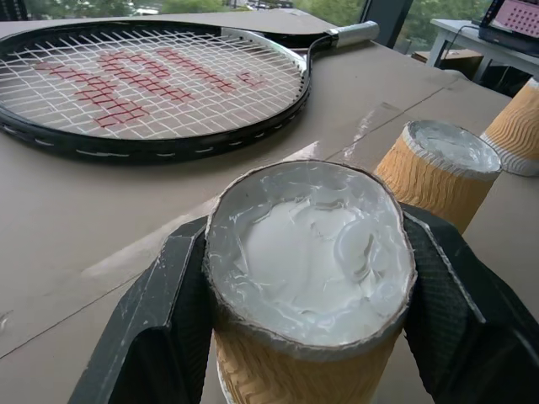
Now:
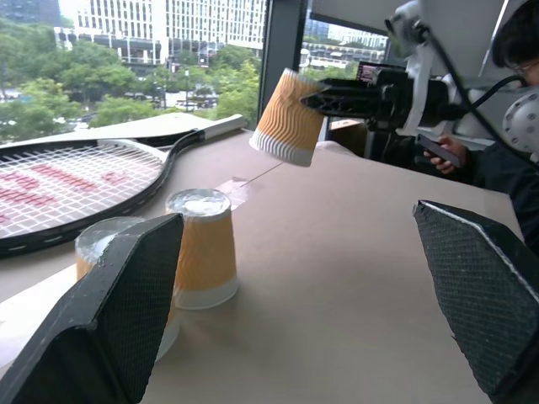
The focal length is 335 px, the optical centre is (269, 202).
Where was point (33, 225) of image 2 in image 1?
[176, 127]
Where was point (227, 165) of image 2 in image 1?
[370, 85]
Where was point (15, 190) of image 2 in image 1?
[146, 76]
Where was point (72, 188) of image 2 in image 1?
[207, 84]
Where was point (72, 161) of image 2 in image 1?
[198, 49]
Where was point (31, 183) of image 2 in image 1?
[160, 70]
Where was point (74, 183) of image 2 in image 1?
[208, 79]
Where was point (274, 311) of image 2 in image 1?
hidden
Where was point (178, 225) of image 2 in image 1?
on the gripper
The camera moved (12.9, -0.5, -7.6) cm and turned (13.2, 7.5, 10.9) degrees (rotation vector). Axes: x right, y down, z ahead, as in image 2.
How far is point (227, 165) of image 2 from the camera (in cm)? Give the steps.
Match in image 1: (370, 85)
Lens distortion: small
With the camera's turn undone = (370, 85) rotated by (-13.2, -7.5, -10.9) degrees = (305, 157)
Disparity in x = 305 - 227 = 78 px
Pixels from centre = 305 - 269 = 36 px
Depth = (focal length * move right - pixels from centre * move ahead) / disparity = (335 * 12.9 - 36 * (-7.6)) / 78 = (4321.5 - (-273.6)) / 78 = 4595.1 / 78 = 58.9 cm
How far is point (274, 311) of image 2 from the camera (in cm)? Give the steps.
Match in image 1: hidden, so can't triangulate
Estimated depth ~ 28.2 cm
